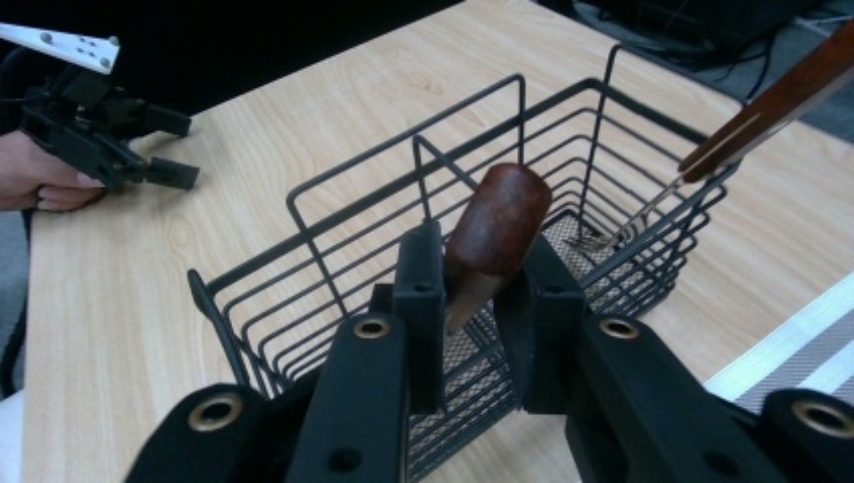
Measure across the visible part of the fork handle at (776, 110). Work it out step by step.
Physical size ≈ 1.1 cm
Opposite edges: (762, 93), (786, 122)
Apparent size = √((786 − 762)² + (122 − 93)²) = 38 px
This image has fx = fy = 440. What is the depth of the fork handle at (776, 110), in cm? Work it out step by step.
Depth = focal length × physical size ÷ apparent size = 440 × 1.1 ÷ 38 = 12.7 cm
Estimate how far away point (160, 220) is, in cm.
38.7
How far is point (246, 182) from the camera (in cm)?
40.3
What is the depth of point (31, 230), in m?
0.40
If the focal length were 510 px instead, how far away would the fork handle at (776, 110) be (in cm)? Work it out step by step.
Depth = focal length × physical size ÷ apparent size = 510 × 1.1 ÷ 38 = 14.8 cm
